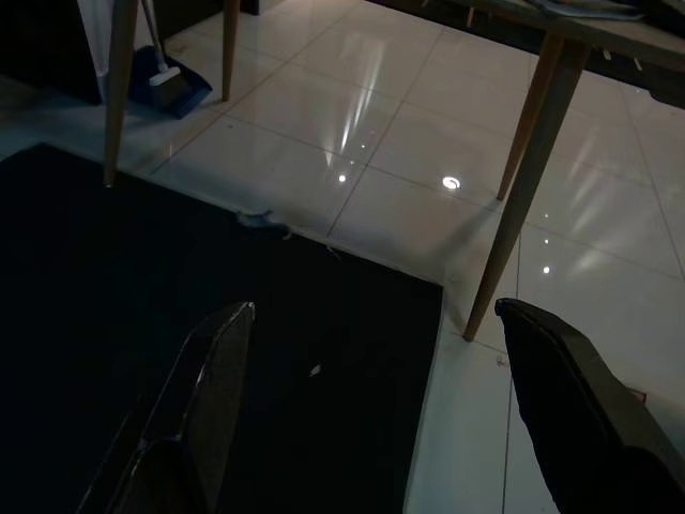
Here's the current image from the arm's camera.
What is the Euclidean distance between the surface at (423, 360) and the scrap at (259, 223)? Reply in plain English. The estimated distance from the scrap at (259, 223) to the surface at (423, 360) is 57.6 cm.
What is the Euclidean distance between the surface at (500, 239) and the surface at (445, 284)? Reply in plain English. The estimated distance from the surface at (445, 284) to the surface at (500, 239) is 28.4 cm.
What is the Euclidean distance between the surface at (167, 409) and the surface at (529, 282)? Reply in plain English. The estimated distance from the surface at (529, 282) to the surface at (167, 409) is 125.5 cm.
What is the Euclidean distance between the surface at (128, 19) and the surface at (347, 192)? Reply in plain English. The estimated distance from the surface at (347, 192) to the surface at (128, 19) is 73.8 cm.
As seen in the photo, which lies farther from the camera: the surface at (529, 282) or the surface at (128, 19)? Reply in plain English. For the surface at (529, 282) versus the surface at (128, 19), the deeper object is the surface at (529, 282).
